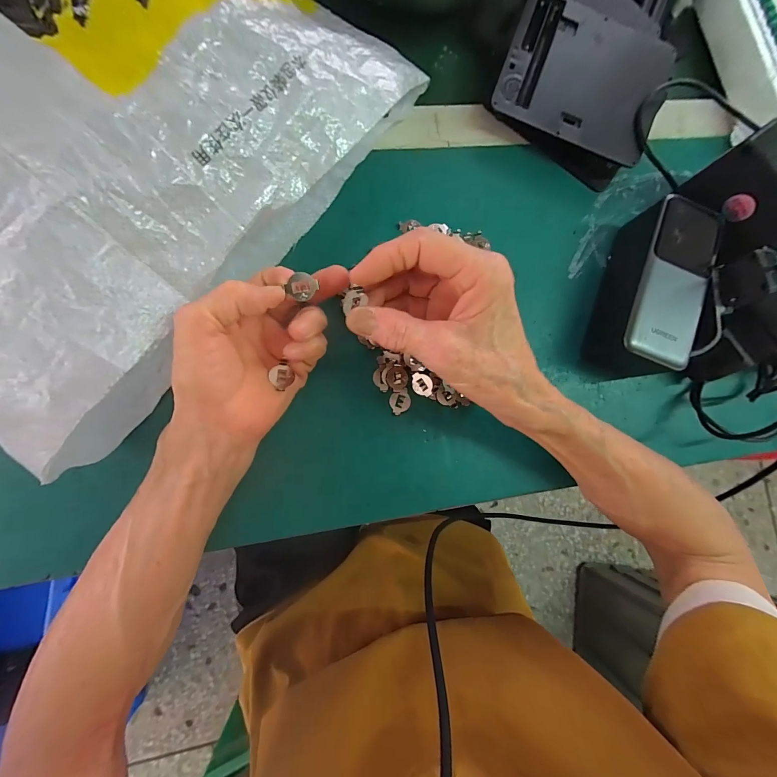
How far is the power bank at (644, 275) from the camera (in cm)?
28.1
